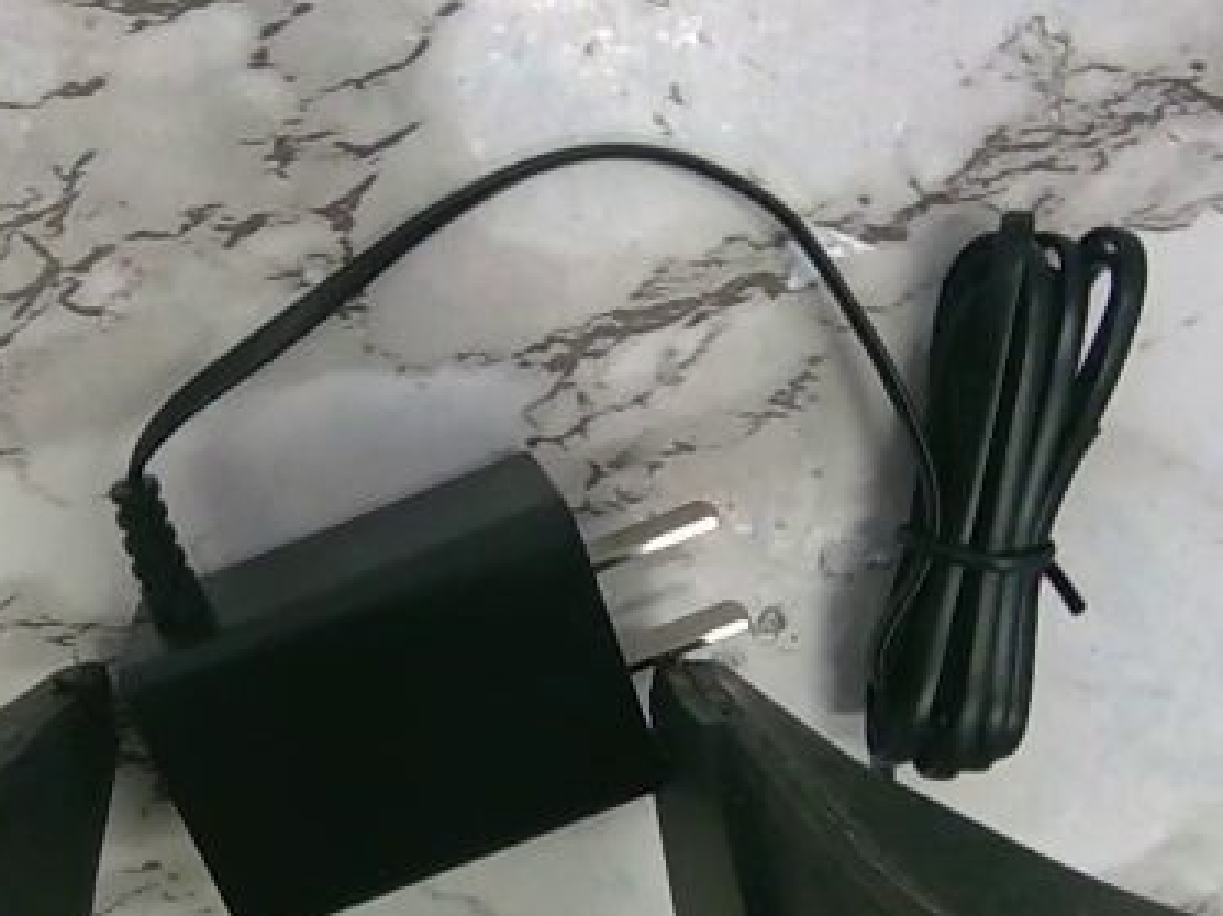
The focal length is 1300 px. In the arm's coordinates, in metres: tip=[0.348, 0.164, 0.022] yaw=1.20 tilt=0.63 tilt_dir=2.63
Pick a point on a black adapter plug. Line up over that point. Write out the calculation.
Black adapter plug: pixel (400, 696)
Spot straight below the gripper: (391, 695)
Error right in the image ≈ 0.000 m
Error up in the image ≈ 0.005 m
Image right, in the arm's axes = (cos(yaw), sin(yaw)) = (cos(1.20), sin(1.20)) = (0.362, 0.932)
Image up, in the arm's axes = (-sin(yaw), cos(yaw)) = (-0.932, 0.362)
Move = error right * image right + error up * image up = 0.000 * (0.362, 0.932) + 0.005 * (-0.932, 0.362) = (-0.005, 0.002) m
Goal = tip + move = (0.348, 0.164) + (-0.005, 0.002) = (0.343, 0.166) m
Distance to move = sqrt((-0.005)^2 + 0.002^2) = 0.005 m
Lined up already (within 0.02 m)? 0.005 < 0.02, so yes
